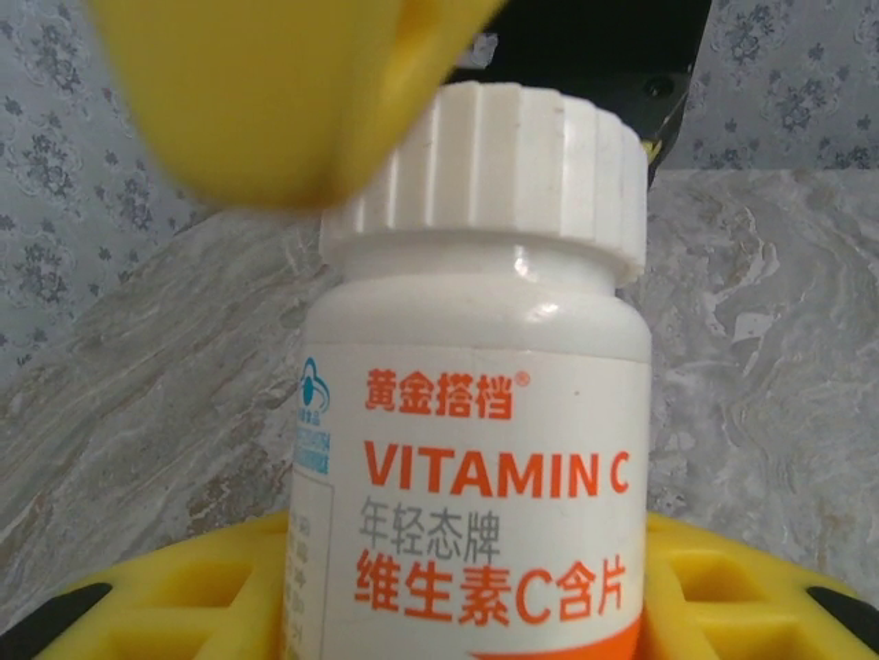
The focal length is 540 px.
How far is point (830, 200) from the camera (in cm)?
43.9
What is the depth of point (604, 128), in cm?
5.8
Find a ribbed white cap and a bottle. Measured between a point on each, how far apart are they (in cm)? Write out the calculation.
Ribbed white cap: pixel (508, 158), depth ≈ 5.3 cm
Bottle: pixel (469, 512), depth ≈ 4.9 cm
Offset across the image ≈ 3.4 cm
Depth offset = 5.3 − 4.9 = 0.4 cm
Distance = √(offset across the image² + depth offset²) = √(3.4² + 0.4²) = 3.4 cm
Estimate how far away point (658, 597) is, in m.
0.063
